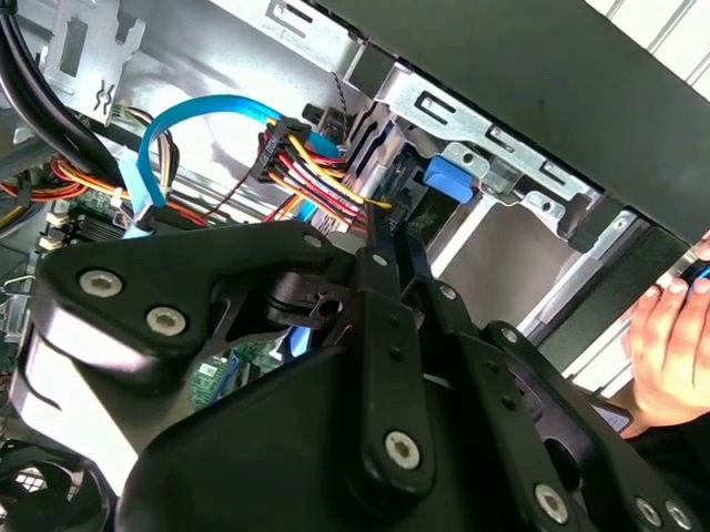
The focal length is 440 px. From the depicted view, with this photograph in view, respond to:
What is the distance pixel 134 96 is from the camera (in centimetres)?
27.8

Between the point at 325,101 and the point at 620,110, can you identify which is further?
the point at 325,101

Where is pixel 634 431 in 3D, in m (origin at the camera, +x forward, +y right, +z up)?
(0.453, 0.292, -0.176)

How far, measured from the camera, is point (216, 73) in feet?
0.898

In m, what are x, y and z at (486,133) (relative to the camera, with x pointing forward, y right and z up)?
(0.133, 0.040, 0.039)

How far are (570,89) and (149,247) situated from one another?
0.385 feet

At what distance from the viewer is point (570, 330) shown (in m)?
0.166

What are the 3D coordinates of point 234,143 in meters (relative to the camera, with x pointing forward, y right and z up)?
(0.297, -0.081, 0.081)

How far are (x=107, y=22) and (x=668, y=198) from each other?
0.247 metres

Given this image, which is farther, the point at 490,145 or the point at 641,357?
the point at 641,357

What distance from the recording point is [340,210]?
15.7 cm

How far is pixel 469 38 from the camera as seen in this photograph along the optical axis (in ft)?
0.378

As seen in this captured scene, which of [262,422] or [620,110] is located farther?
[620,110]

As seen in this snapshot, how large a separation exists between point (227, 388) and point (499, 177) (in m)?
0.288

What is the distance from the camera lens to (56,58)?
0.211 m

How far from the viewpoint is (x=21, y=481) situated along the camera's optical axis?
324 mm

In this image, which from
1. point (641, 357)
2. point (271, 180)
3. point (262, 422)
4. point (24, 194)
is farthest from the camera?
point (641, 357)

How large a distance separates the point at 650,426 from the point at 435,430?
0.480 metres

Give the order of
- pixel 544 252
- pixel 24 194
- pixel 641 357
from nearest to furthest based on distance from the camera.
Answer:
pixel 544 252, pixel 24 194, pixel 641 357

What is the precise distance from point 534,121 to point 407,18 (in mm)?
47

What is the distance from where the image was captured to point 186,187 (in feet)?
1.021

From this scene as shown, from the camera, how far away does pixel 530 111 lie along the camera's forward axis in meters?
0.125
